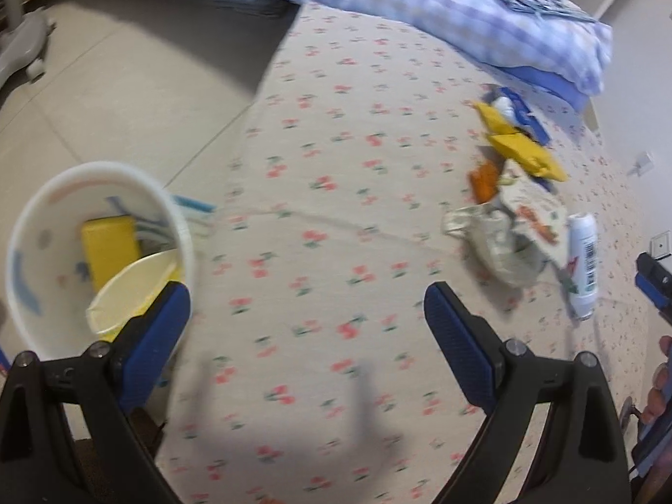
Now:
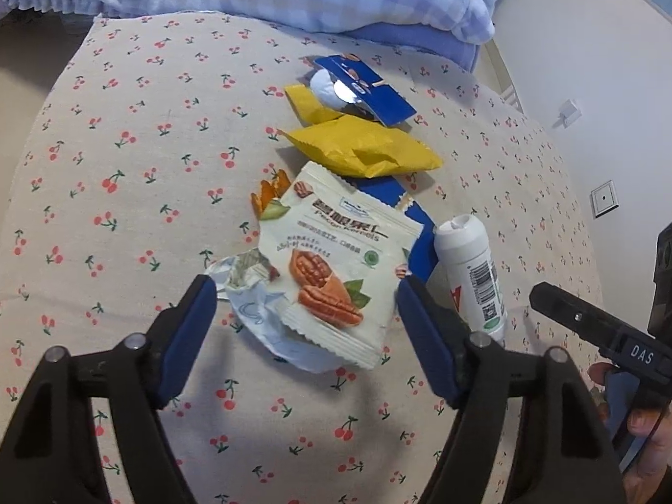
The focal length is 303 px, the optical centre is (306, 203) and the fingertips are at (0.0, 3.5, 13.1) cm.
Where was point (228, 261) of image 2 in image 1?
[464, 210]
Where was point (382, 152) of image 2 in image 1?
[544, 161]
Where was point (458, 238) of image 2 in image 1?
[582, 223]
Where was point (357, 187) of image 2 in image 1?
[532, 180]
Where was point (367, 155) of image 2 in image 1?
[538, 161]
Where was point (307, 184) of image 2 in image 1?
[514, 171]
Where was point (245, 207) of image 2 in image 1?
[463, 179]
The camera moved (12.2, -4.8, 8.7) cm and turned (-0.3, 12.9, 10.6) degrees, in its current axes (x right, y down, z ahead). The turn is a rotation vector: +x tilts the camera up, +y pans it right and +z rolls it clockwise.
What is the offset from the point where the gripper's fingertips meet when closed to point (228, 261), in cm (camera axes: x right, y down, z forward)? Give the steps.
Match in image 1: (464, 210)
Lens distortion: too large to triangulate
Depth by eye ≈ 15.7 cm
Right of the camera ≈ -4.2 cm
Down from the camera ≈ 3.1 cm
From the fingertips = (right, down, depth) - fingertips = (-4.2, 3.1, 15.7) - (0.0, 3.5, 13.1) = (-4.2, -0.4, 2.6) cm
Is that point where the fingertips would close? no
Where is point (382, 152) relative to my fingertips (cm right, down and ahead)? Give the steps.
Match in image 1: (544, 161)
Lens distortion: too large to triangulate
Depth by eye ≈ 19.6 cm
Right of the camera ≈ 5.1 cm
Down from the camera ≈ -3.5 cm
From the fingertips = (right, down, depth) - fingertips = (5.1, -3.5, 19.6) - (0.0, 3.5, 13.1) = (5.1, -7.0, 6.5) cm
Is that point where the fingertips would close? no
